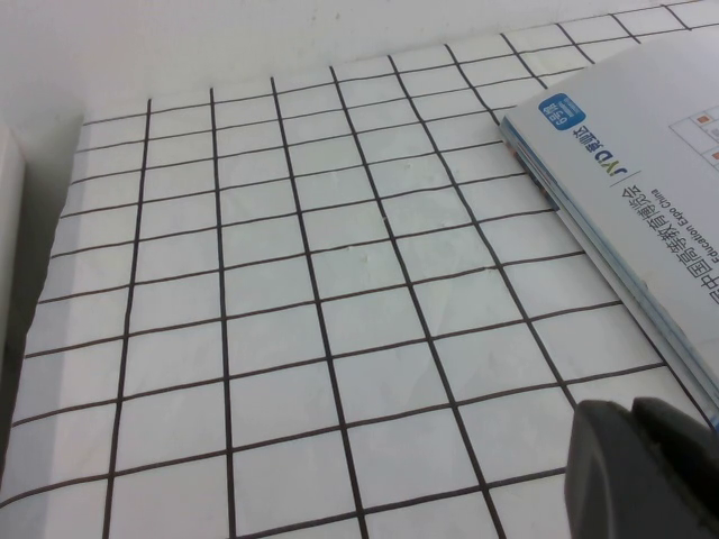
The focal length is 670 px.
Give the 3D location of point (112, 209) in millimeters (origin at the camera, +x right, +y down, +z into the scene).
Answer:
(-147, -37, 401)

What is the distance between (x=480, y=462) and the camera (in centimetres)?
26.3

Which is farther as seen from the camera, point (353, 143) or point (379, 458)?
point (353, 143)

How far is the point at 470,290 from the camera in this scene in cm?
33.3

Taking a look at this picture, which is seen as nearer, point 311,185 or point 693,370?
point 693,370

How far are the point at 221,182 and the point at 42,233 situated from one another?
185mm

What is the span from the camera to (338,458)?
0.882 ft

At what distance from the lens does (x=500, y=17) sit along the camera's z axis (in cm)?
53.8

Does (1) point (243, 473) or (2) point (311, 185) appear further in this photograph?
(2) point (311, 185)

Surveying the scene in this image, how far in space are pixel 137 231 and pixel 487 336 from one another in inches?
8.11

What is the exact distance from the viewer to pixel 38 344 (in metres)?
0.325

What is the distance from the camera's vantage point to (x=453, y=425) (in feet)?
0.907

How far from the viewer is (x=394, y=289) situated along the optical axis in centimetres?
33.7

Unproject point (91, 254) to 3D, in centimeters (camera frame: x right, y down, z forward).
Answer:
(-14.8, -1.0, 37.2)

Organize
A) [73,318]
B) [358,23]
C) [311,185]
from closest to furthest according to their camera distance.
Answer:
[73,318], [311,185], [358,23]

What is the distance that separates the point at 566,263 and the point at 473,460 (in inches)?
4.93

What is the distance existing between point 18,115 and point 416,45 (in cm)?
29.6

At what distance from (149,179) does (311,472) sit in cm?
23.6

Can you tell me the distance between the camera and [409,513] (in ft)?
0.821

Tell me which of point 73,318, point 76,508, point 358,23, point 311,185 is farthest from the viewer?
point 358,23

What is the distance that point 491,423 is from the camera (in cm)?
27.6

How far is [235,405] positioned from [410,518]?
90 mm

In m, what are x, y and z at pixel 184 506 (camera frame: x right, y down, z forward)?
(-0.067, 0.090, 0.258)
